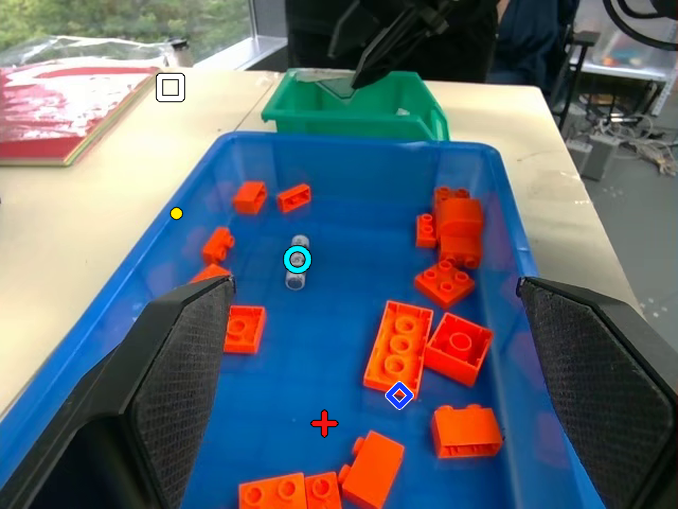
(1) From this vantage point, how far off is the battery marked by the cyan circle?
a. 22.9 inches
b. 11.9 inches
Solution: b
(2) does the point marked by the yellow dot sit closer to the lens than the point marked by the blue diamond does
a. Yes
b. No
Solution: b
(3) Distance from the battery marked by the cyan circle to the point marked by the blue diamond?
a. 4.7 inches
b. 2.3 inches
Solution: a
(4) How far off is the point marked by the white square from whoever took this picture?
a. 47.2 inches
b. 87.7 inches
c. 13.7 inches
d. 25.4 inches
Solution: d
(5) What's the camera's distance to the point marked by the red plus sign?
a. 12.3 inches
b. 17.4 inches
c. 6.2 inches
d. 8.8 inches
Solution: d
